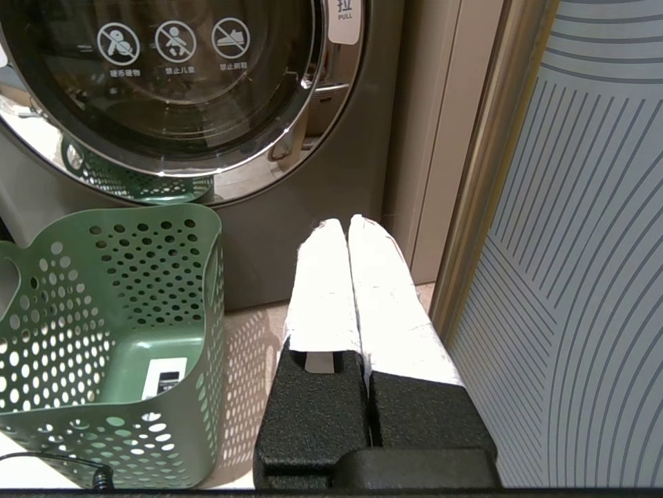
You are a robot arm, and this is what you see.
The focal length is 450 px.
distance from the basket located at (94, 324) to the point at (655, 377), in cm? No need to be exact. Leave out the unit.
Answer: 80
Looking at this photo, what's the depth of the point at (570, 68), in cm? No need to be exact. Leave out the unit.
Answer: 32
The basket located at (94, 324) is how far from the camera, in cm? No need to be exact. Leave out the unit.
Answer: 78
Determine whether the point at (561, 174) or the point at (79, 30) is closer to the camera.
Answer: point at (561, 174)
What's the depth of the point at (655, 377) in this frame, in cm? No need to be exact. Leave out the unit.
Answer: 31
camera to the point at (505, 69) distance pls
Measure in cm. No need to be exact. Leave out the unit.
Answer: 29
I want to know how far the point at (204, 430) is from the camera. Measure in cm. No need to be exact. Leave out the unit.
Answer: 59
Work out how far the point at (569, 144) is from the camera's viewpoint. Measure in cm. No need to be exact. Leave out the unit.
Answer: 34
